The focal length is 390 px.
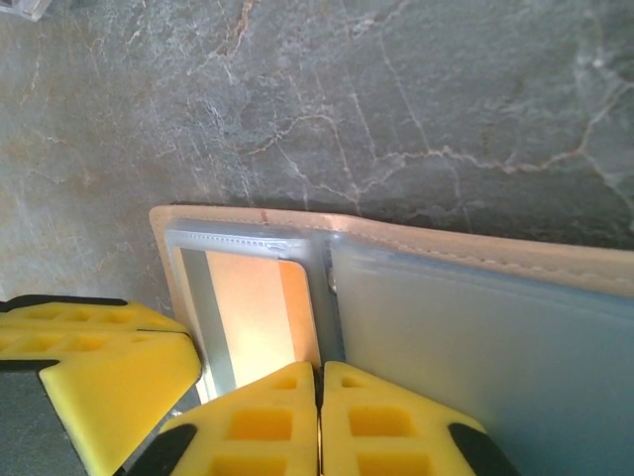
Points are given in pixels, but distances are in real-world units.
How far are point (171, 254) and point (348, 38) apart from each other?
0.276 feet

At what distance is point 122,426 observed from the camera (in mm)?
104

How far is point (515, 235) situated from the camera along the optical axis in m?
0.062

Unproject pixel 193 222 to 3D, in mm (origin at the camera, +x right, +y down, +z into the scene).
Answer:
(-39, -4, 119)

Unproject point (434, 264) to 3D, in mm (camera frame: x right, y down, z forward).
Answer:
(21, 5, 70)

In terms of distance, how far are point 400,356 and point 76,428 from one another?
0.083 metres

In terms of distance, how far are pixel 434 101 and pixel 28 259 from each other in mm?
373

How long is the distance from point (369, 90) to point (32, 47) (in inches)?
6.83

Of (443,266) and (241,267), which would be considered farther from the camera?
(241,267)

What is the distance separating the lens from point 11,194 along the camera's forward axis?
28.6cm

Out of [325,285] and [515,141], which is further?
[325,285]

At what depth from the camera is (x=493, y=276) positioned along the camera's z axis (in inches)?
2.51

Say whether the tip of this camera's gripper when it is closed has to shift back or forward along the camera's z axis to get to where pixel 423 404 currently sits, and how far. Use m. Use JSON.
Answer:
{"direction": "back", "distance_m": 0.025}

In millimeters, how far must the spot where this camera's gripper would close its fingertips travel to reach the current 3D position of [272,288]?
25

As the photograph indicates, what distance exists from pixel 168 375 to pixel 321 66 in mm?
97

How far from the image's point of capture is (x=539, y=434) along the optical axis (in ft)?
0.212

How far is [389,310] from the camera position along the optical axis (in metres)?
0.078

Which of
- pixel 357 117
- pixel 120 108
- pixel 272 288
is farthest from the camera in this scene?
pixel 120 108

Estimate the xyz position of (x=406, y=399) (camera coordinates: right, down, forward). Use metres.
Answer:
(0.016, 0.030, 0.071)

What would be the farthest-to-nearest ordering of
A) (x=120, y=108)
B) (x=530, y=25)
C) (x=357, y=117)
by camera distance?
(x=120, y=108), (x=357, y=117), (x=530, y=25)

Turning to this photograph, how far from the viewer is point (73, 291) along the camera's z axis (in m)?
0.260

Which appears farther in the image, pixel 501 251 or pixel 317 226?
pixel 317 226

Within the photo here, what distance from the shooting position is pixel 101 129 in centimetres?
14.9

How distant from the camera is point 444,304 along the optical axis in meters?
0.070

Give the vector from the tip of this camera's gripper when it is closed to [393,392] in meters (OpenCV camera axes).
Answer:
(0.014, -0.005, -0.019)

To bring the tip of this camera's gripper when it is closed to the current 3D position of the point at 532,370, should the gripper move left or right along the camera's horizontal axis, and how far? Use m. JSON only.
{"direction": "right", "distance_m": 0.034}

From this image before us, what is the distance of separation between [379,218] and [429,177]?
0.047 feet
